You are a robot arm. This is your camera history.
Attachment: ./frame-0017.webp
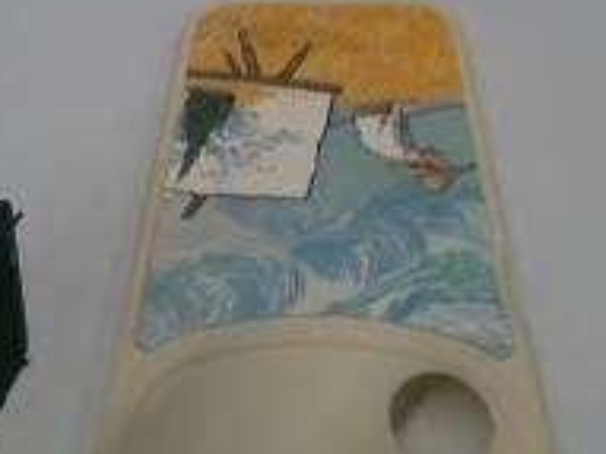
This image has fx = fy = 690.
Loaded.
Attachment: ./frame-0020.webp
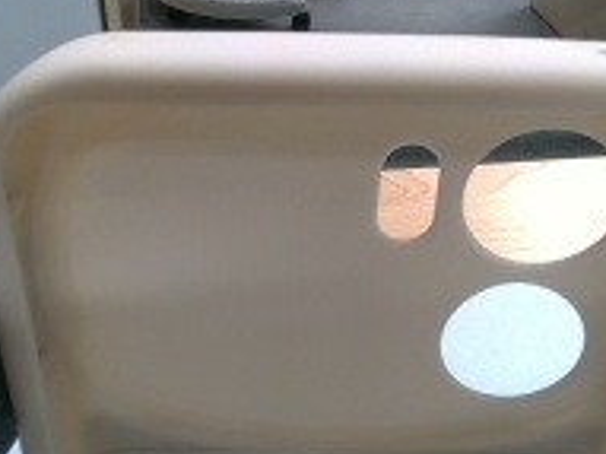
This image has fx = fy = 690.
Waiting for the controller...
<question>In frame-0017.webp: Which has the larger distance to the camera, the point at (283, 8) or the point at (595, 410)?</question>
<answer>the point at (283, 8)</answer>
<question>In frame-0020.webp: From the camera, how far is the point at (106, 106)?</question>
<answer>roughly 7.0 cm</answer>
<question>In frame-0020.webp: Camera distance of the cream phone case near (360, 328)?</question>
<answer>roughly 8.7 cm</answer>
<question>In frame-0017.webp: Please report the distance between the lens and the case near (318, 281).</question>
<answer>roughly 14.6 cm</answer>
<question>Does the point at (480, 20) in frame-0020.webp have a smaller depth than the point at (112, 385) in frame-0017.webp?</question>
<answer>no</answer>
